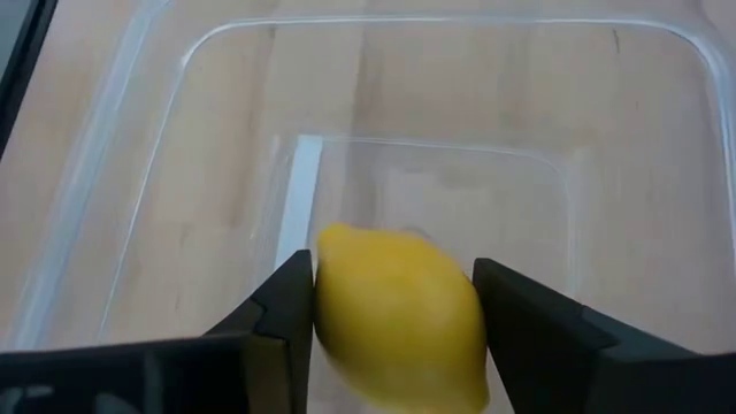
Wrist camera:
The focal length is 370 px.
Query: Quick one: depth of the yellow lemon located at (x=396, y=322) in centimeters? A rough figure will do.
Result: Roughly 8 cm from the viewpoint.
Query: Compute the depth of the spot at pixel (x=409, y=58) in camera coordinates. Report lengths in centimeters. A rough figure will do.
Result: Approximately 16 cm.
Query: Please report the distance between the lens and the spot at pixel (x=168, y=291). Report lengths in centimeters. A rough figure will do.
Result: The camera is 16 cm from the spot at pixel (x=168, y=291).
Query: Could you check which is nearer to the camera, the spot at pixel (x=570, y=208) or the spot at pixel (x=200, y=170)?
Result: It's the spot at pixel (x=570, y=208).
Query: If I drew a straight line from the yellow lemon located at (x=396, y=322) to the spot at pixel (x=200, y=170), how long would it be in centimeters? A rough figure will do.
Result: Estimated: 13 cm.
